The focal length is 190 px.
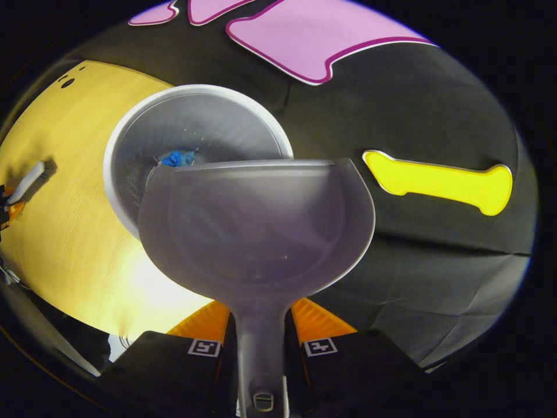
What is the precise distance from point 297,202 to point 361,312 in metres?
0.737

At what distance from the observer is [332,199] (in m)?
0.179

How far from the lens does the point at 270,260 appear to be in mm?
159

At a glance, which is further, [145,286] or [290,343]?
[145,286]

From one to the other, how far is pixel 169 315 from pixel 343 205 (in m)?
0.485

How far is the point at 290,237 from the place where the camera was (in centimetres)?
16.8

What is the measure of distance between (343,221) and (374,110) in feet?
0.579

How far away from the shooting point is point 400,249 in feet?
1.846

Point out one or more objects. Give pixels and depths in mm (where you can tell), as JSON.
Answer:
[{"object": "white ribbed garbage bin", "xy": [198, 124]}, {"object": "grey plastic dustpan", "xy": [256, 224], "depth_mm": 169}]

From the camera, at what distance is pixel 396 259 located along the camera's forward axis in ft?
1.863

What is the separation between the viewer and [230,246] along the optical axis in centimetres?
16.0

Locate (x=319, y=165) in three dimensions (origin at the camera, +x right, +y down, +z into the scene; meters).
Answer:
(0.044, -0.051, 0.185)

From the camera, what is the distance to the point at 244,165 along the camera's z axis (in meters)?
0.174

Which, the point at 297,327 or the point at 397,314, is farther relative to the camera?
the point at 397,314

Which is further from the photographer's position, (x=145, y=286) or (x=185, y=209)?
(x=145, y=286)

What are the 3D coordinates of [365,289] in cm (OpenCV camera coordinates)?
(35.6, 35.2, 61.4)

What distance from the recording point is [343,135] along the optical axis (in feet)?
0.904

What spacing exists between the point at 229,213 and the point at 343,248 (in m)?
0.109
